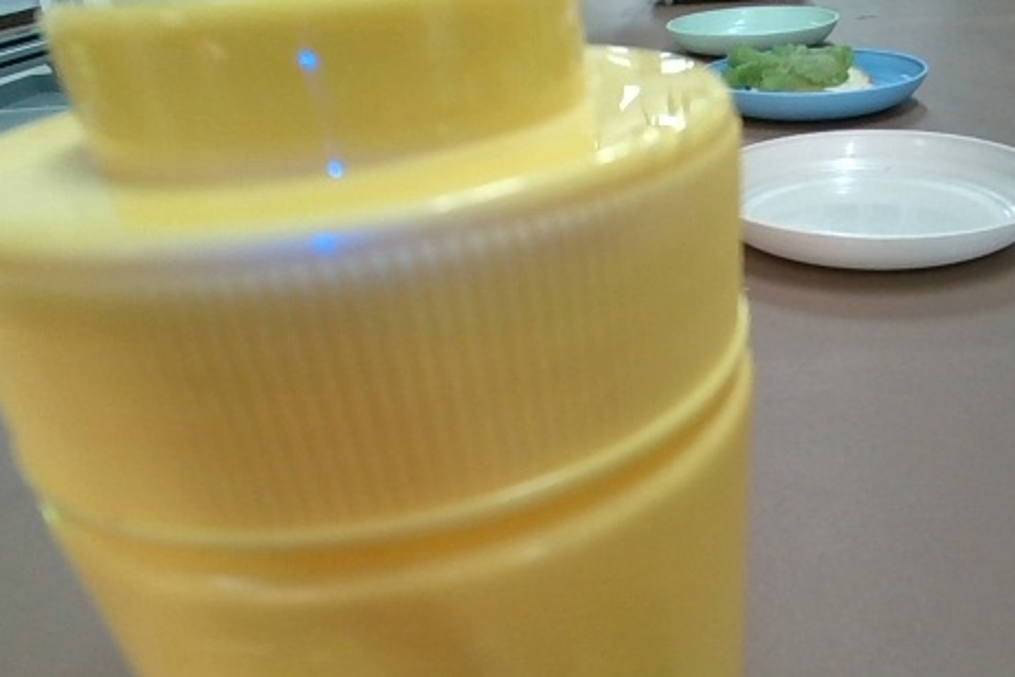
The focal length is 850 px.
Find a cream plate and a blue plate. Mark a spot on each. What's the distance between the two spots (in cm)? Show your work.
Cream plate: pixel (774, 27), depth ≈ 100.4 cm
Blue plate: pixel (886, 93), depth ≈ 66.9 cm
Difference across the image ≈ 22.3 cm
Depth difference = 100.4 − 66.9 = 33.5 cm
Total distance = √(difference across the image² + depth difference²) = √(22.3² + 33.5²) = 40.2 cm
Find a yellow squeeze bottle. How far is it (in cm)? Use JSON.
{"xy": [348, 319], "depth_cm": 6.2}
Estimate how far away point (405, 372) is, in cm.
6.5
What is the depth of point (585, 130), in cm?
7.1
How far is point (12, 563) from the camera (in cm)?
28.6
